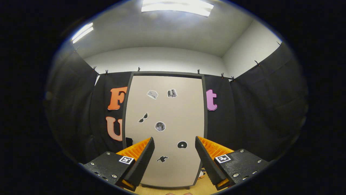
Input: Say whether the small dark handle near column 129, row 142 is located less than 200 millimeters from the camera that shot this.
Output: nope
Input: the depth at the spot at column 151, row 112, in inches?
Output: Close to 14.2 inches.
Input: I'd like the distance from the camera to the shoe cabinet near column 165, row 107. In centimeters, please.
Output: 37.2 centimeters or so.
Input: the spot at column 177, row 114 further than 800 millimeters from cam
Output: nope
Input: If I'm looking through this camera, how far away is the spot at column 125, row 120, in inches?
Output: Roughly 13.4 inches from the viewpoint.
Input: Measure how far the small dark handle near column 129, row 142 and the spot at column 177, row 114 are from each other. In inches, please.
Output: I'd say 10.2 inches.
